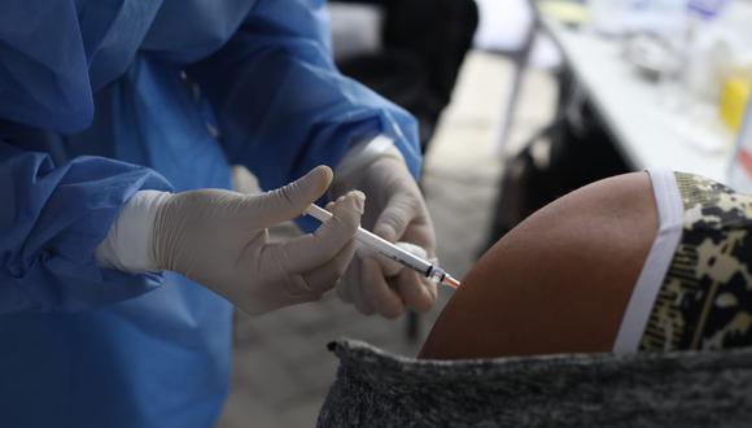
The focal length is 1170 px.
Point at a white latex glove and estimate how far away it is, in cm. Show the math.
Position in the image: (243, 241)
Opposite edges: (105, 239), (354, 244)
Size in pixels = √((354 - 105)² + (244 - 239)²) = 249 px
Physical size ≈ 16.3 cm
Distance = focal length · physical size / size in pixels = 1170 · 16.3 / 249 = 76.6 cm
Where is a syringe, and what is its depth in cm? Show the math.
Position in the image: (392, 250)
Opposite edges: (309, 208), (458, 285)
Size in pixels = √((458 - 309)² + (285 - 208)²) = 168 px
Physical size ≈ 11.5 cm
Distance = focal length · physical size / size in pixels = 1170 · 11.5 / 168 = 80.1 cm
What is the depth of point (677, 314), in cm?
62.3
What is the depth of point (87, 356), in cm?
91.7
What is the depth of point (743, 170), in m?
1.191
